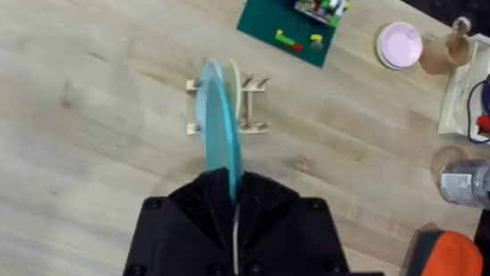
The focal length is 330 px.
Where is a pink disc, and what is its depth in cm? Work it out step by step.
Location: (400, 45)
Edge pixels: (383, 30), (418, 58)
Size in pixels = √((418 - 383)² + (58 - 30)²) = 45 px
Actual size ≈ 8.0 cm
Depth = focal length × actual size / size in pixels = 330 × 8.0 / 45 = 58.7 cm
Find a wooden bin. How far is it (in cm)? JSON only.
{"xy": [467, 85], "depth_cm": 59.2}
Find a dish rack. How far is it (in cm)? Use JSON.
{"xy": [250, 114], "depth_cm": 52.9}
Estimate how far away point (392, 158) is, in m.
0.589
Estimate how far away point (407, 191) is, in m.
0.593
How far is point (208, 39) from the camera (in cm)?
52.9
